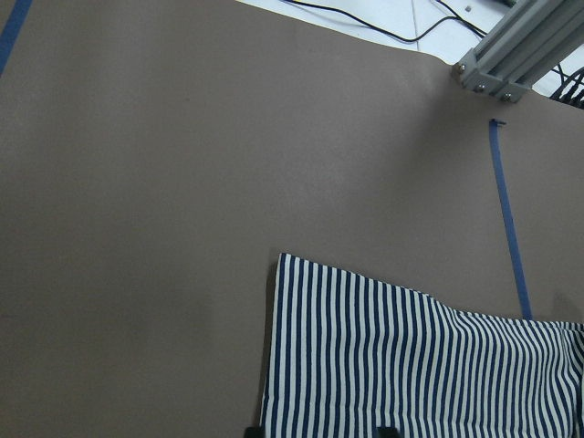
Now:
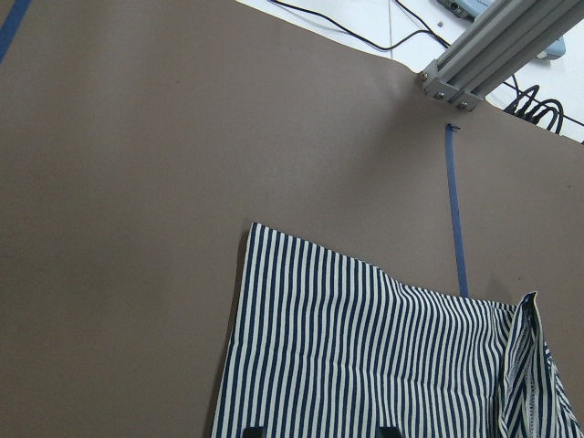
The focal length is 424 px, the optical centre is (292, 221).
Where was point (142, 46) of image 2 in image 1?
[146, 63]
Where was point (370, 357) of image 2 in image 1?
[427, 401]
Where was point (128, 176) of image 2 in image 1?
[137, 212]
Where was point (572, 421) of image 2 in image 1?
out of view
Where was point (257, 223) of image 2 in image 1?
[286, 253]
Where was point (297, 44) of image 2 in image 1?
[317, 45]
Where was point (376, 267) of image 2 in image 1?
[426, 295]
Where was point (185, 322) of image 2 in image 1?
[211, 378]
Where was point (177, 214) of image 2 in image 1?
[195, 251]
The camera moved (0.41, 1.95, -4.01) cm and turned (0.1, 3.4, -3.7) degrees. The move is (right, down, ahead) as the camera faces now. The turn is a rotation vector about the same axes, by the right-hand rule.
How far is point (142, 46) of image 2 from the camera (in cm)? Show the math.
Match in image 1: (146, 63)
Lens distortion: small
Corrected for the turn = (146, 63) rotated by (-0.1, -3.4, 3.7) degrees = (128, 50)
Parallax in x = 128 − 142 = -14 px
Pixels from centre = 128 − 292 = -164 px
Depth = (focal length × move right − pixels from centre × move ahead) / parallax = (424 × 0.41 − (-164) × (-4.01)) / (-14) = (173.84 − 657.64) / (-14) = -483.8 / (-14) = 34.6 cm
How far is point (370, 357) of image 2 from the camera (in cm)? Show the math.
Match in image 1: (427, 401)
Lens distortion: small
Corrected for the turn = (427, 401) rotated by (-0.1, -3.4, 3.7) degrees = (388, 406)
Parallax in y = 406 − 357 = 49 px
Pixels from centre = 406 − 221 = 185 px
Depth = (focal length × move down − pixels from centre × move ahead) / parallax = (424 × 1.95 − 185 × (-4.01)) / 49 = (826.8 − (-741.85)) / 49 = 1568.65 / 49 = 32.0 cm
